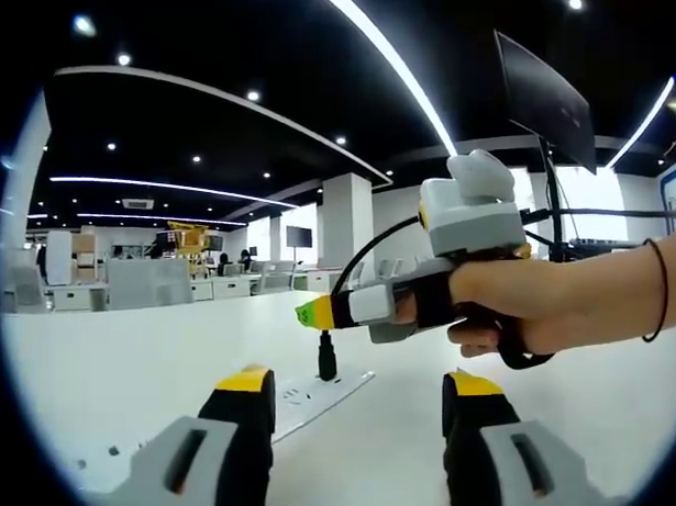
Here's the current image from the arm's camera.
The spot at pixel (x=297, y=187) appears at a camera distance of 5534mm.
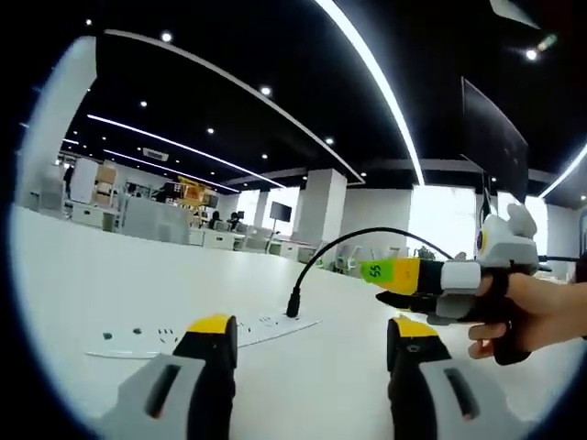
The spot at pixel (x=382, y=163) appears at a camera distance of 4005mm.
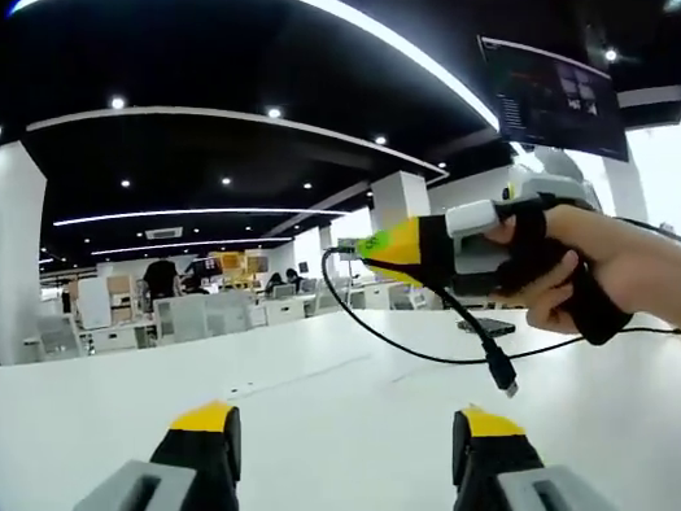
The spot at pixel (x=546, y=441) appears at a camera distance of 138mm.
